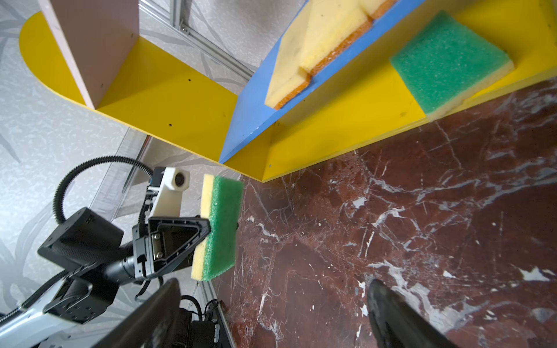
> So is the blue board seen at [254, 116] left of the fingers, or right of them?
Left, judging by the image.
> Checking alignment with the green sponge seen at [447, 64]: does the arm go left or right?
Right, as far as I can tell.
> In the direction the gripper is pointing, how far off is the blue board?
Something like 30.7 centimeters.
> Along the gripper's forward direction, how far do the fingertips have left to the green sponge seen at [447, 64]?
17.4 centimeters.
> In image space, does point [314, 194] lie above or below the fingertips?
In the photo, point [314, 194] is above the fingertips.
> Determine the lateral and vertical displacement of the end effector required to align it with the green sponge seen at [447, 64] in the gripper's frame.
You'd move 19.3 centimeters to the right and 9.3 centimeters up.
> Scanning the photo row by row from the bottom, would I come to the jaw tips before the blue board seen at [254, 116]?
Yes.
